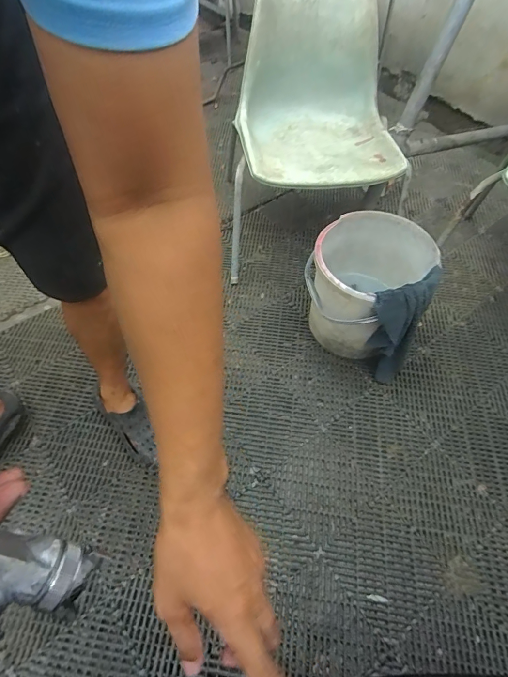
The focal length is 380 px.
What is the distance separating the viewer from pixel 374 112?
3.809 ft

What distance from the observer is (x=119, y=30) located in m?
0.17

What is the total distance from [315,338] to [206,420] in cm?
86.7

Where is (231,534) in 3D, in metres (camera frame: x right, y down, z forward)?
(-0.019, 0.164, 0.323)

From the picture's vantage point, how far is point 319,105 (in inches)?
48.58

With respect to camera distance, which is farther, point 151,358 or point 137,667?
point 137,667

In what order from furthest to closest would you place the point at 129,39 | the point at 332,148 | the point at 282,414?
the point at 332,148
the point at 282,414
the point at 129,39

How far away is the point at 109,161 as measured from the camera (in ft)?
0.71

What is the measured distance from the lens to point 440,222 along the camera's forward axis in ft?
4.44

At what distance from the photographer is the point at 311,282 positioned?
3.332 feet

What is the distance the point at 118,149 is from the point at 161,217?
4.8cm

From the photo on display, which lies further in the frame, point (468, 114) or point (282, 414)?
point (468, 114)

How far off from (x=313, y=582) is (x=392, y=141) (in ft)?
3.77

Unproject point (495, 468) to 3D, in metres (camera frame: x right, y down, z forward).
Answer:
(0.585, 0.313, 0.950)

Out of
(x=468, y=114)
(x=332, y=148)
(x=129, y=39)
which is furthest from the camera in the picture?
(x=468, y=114)

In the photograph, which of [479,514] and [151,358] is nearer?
[151,358]

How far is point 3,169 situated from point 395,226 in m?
0.87

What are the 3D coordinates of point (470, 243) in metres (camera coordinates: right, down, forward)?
(0.783, -0.345, 1.388)

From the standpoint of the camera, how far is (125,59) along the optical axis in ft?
0.59

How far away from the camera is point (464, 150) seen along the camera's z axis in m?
1.61

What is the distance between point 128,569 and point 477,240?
1.48 meters

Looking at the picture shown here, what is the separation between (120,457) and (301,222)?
0.99 metres

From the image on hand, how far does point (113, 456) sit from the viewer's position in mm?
945
